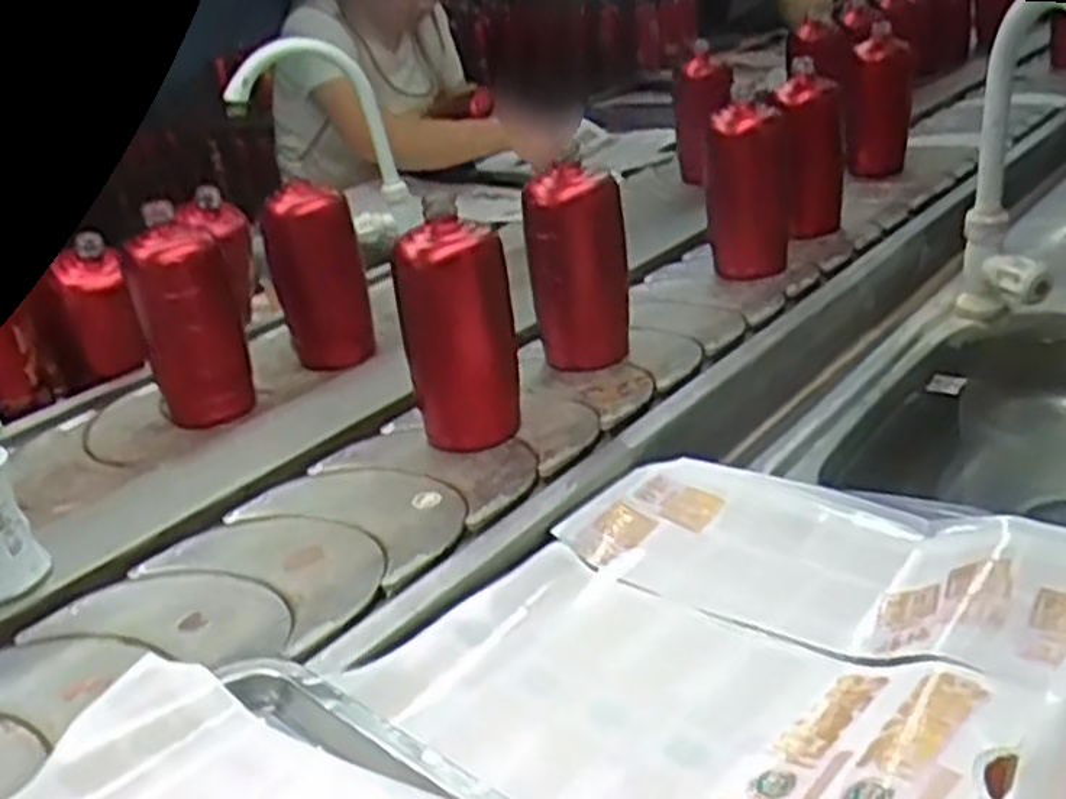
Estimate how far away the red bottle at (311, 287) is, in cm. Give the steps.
Edge pixels: (294, 181), (340, 370)
Real size ≈ 19.0 cm
Size in pixels = √((340 − 294)² + (370 − 181)²) = 195 px
Focal length ≈ 1020 px
Depth = focal length × real size / size in pixels = 1020 × 19.0 / 195 = 99.4 cm
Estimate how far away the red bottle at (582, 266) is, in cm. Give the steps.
Edge pixels: (566, 161), (590, 370)
Real size ≈ 19.0 cm
Size in pixels = √((590 − 566)² + (370 − 161)²) = 210 px
Depth = focal length × real size / size in pixels = 1020 × 19.0 / 210 = 92.3 cm
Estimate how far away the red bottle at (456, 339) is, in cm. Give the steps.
Edge pixels: (438, 193), (476, 451)
Real size ≈ 20.2 cm
Size in pixels = √((476 − 438)² + (451 − 193)²) = 261 px
Depth = focal length × real size / size in pixels = 1020 × 20.2 / 261 = 78.9 cm
